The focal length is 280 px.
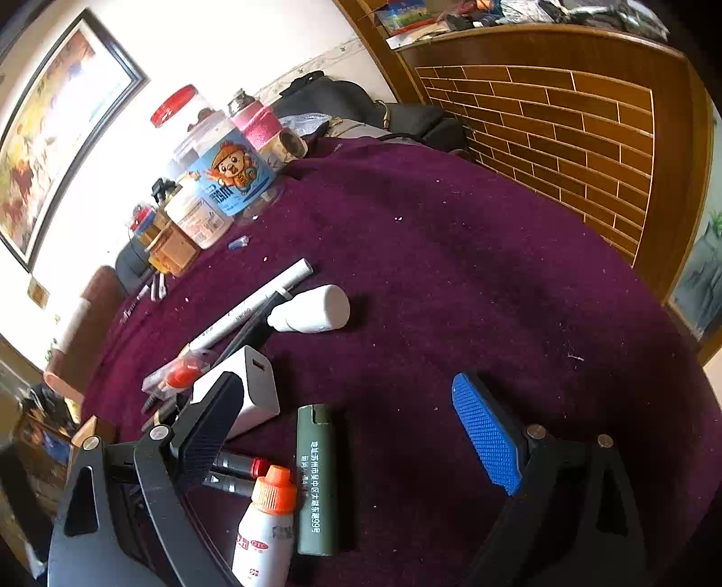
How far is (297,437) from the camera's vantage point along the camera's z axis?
12.9cm

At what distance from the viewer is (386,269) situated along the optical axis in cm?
18.5

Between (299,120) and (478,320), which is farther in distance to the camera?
(299,120)

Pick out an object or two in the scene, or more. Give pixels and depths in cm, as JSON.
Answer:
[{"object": "dark green lighter", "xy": [316, 479], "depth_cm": 10.8}, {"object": "glue bottle", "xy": [266, 528], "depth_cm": 8.5}]

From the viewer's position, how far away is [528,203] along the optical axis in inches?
5.50

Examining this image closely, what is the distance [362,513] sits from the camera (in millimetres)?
98

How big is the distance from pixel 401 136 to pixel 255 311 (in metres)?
0.288

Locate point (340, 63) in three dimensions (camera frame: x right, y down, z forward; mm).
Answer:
(-38, -1372, 1215)

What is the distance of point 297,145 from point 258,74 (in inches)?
51.45

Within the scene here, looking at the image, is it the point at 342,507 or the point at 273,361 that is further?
the point at 273,361

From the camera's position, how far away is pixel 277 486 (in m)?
0.100

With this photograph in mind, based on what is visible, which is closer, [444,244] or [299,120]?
[444,244]

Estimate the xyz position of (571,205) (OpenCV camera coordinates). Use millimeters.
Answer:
(662, -266, 585)

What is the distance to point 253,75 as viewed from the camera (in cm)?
114.4

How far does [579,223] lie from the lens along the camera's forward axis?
117 millimetres

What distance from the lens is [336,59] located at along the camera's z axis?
119.5 cm

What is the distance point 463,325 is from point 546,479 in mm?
92
